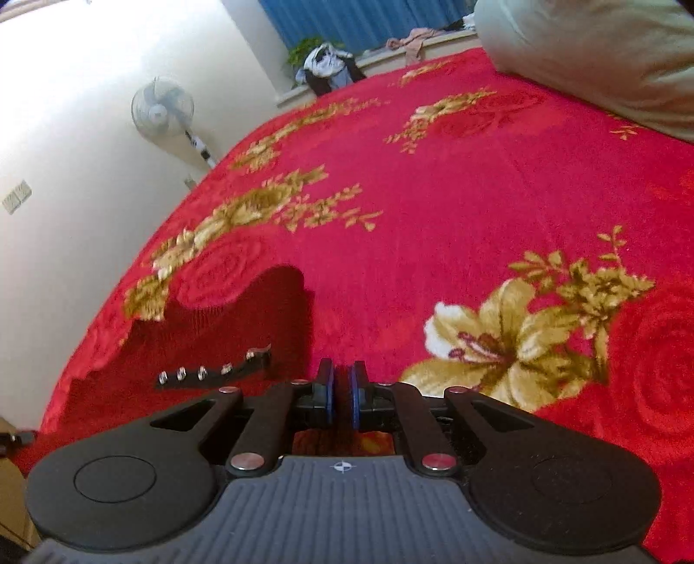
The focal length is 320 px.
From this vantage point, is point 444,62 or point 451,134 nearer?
point 451,134

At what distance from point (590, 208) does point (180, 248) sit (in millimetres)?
741

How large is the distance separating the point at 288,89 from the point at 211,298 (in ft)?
6.648

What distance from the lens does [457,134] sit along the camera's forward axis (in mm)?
479

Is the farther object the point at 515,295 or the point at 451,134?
the point at 451,134

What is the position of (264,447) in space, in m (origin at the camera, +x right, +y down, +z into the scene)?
(-0.016, 0.033, 0.061)

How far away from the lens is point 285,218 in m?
0.506

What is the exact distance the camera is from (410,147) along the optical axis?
0.507m

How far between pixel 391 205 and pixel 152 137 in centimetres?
209.1

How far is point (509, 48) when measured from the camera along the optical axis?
51.3 centimetres

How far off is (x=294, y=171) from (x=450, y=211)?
42.9 centimetres

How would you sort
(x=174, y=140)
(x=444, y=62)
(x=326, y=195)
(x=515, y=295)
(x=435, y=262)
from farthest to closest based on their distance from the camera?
(x=174, y=140)
(x=444, y=62)
(x=326, y=195)
(x=435, y=262)
(x=515, y=295)

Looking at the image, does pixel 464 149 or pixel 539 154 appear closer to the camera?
pixel 539 154

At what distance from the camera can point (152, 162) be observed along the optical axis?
1.766 m

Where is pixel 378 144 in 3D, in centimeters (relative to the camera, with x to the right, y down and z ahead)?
(6.8, -27.9, 57.5)

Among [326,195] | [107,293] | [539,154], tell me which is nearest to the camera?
[539,154]

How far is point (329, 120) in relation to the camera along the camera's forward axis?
0.883 m

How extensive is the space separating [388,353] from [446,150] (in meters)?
0.354

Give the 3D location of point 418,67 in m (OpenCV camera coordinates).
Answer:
(0.304, -0.905, 1.070)

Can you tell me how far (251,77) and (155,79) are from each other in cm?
62.9

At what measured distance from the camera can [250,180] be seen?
781mm

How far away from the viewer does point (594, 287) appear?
0.196 metres

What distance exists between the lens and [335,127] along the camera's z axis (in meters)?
0.795
